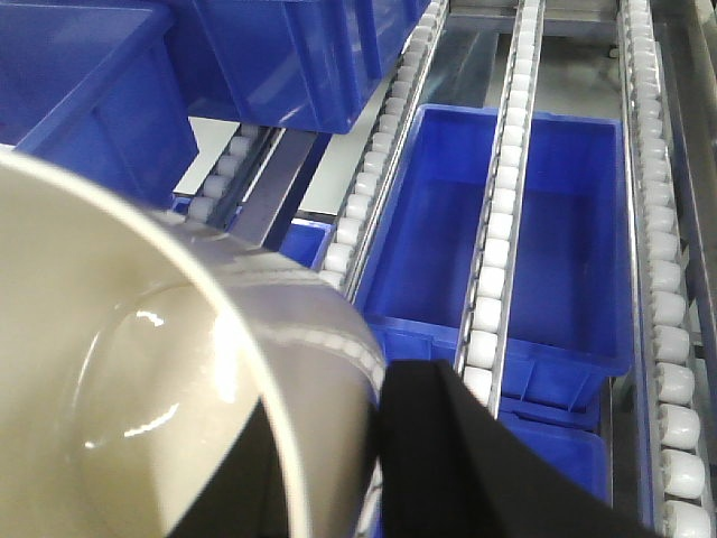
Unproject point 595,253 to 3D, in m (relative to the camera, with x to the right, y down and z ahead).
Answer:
(0.394, 0.007, 0.933)

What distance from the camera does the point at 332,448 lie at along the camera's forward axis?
0.270 ft

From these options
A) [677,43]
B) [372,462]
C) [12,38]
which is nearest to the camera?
[372,462]

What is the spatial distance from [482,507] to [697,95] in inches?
29.24

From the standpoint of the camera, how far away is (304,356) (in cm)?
8.4

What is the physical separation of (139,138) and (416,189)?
0.656 meters

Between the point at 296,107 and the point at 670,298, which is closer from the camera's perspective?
the point at 670,298

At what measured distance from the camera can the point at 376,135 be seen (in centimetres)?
63.2

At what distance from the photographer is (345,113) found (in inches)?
23.09

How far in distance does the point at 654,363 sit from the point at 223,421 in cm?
41.5

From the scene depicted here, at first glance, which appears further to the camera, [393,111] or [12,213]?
[393,111]

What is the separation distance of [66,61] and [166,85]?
0.118m

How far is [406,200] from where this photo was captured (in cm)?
103.8

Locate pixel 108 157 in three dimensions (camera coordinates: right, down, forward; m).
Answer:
(-0.218, -0.080, 0.486)

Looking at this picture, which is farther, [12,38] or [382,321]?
[382,321]

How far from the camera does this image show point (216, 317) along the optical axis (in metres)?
0.156

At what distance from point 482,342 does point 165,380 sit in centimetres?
35.9

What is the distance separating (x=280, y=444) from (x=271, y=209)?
0.477m

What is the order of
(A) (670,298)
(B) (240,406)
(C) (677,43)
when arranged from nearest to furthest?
(B) (240,406) < (A) (670,298) < (C) (677,43)

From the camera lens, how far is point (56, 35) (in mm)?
554

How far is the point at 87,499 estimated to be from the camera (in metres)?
0.156

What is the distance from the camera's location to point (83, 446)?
0.523 feet

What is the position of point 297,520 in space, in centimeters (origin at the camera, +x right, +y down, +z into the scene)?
(-0.8, 3.3, 6.9)
